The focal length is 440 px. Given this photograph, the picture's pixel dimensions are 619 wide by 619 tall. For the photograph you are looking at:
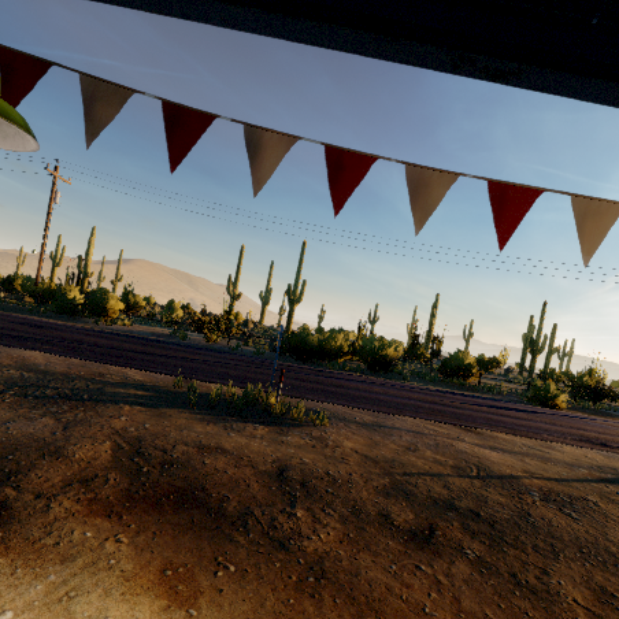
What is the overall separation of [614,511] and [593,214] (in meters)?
6.14

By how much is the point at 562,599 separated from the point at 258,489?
3.25m

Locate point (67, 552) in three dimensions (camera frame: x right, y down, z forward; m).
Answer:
(-1.89, 1.91, 3.25)

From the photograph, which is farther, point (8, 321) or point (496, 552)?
point (8, 321)

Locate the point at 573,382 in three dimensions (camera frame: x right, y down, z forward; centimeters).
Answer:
(2124, 607, 3572)

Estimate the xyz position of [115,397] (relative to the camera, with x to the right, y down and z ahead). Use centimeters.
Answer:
(-358, 166, 789)

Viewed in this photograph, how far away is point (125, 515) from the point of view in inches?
156

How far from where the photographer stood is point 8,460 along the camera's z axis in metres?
4.65

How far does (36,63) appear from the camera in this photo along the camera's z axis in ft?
8.64

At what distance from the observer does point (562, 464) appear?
9017 mm

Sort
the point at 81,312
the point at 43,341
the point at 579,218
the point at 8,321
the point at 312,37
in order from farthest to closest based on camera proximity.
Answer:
the point at 81,312 → the point at 8,321 → the point at 43,341 → the point at 312,37 → the point at 579,218

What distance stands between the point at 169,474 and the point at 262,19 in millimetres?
4589

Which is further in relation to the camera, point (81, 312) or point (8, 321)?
point (81, 312)

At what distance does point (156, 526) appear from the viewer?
3885 millimetres

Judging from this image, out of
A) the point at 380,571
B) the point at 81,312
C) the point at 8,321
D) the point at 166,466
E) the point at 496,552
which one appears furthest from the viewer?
the point at 81,312

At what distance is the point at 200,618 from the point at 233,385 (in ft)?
26.5

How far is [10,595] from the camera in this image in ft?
8.95

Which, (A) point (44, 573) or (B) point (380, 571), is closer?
(A) point (44, 573)

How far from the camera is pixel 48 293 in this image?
80.0ft

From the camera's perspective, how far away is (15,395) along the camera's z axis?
278 inches

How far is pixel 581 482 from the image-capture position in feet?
26.2

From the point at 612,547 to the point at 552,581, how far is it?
1.65m

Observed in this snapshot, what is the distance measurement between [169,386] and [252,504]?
5593mm
